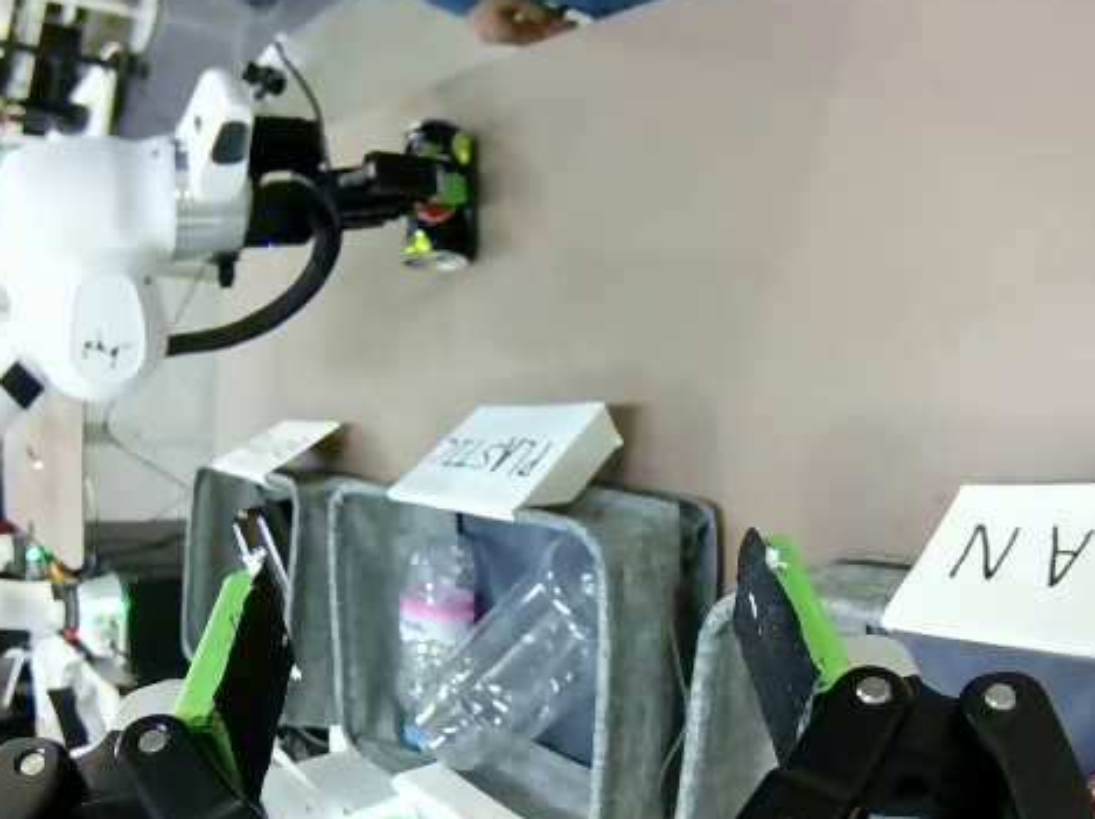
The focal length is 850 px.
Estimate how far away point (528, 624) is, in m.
0.566
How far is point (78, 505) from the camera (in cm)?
166.7
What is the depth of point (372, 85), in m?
2.518
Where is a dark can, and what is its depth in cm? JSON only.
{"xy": [444, 220], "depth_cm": 64.2}
